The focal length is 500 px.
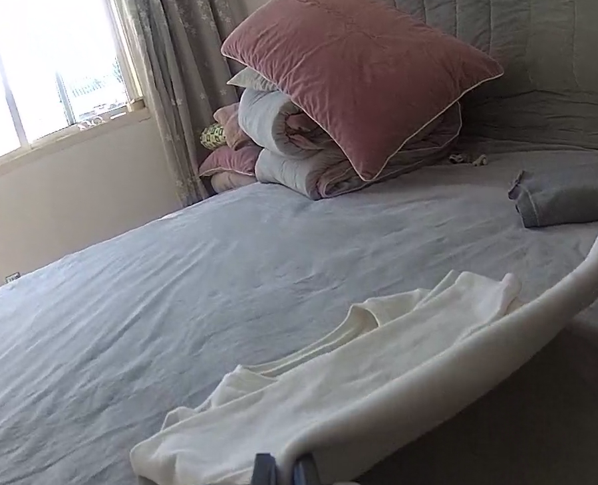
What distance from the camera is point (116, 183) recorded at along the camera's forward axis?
8.445 ft

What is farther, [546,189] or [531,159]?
[531,159]

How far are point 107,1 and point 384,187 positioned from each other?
228.7 cm

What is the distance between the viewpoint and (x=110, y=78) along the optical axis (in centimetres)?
266.1

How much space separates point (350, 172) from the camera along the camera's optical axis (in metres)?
1.210

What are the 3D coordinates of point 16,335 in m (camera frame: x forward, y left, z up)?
(0.826, 0.537, -0.156)

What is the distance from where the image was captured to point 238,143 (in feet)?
6.779

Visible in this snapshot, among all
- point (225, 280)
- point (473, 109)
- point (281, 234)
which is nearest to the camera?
point (225, 280)

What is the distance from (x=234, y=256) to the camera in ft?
3.004

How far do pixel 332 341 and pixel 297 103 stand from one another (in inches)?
32.81

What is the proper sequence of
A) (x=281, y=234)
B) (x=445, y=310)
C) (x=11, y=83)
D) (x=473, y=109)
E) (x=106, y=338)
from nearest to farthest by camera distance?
1. (x=445, y=310)
2. (x=106, y=338)
3. (x=281, y=234)
4. (x=473, y=109)
5. (x=11, y=83)

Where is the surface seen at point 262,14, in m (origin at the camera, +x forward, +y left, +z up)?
(1.287, 0.094, 0.645)

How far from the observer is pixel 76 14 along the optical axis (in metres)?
2.507

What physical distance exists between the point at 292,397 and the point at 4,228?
2.518 m

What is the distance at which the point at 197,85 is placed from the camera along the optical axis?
2564mm

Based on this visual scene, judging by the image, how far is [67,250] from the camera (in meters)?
2.491

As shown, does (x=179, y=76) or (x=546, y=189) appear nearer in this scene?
(x=546, y=189)

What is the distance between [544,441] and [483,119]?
117.2 cm

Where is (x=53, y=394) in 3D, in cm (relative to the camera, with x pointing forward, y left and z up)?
(52.5, 29.6, -17.3)

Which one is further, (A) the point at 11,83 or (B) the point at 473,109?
(A) the point at 11,83

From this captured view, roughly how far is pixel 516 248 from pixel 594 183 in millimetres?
185

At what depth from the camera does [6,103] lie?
237.8cm

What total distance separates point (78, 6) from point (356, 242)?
262.1cm
